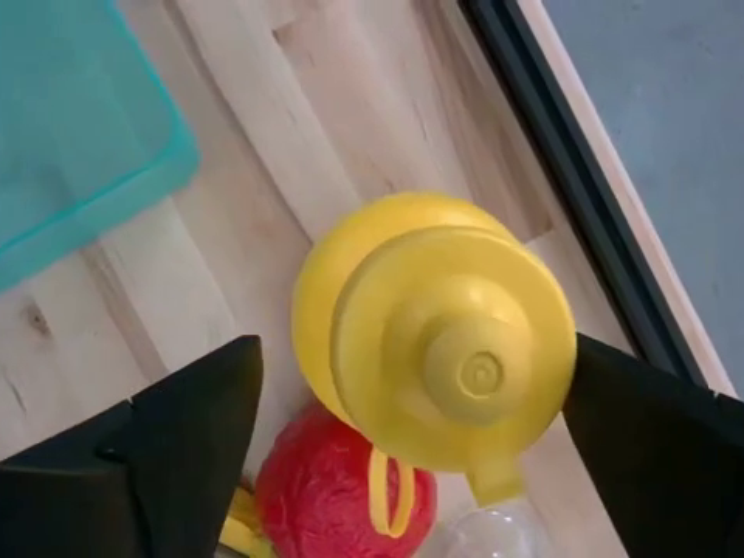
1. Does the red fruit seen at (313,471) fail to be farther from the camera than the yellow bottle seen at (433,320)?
no
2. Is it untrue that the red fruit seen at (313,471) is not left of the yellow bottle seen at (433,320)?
yes
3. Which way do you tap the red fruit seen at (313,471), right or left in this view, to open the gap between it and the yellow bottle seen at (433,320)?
left
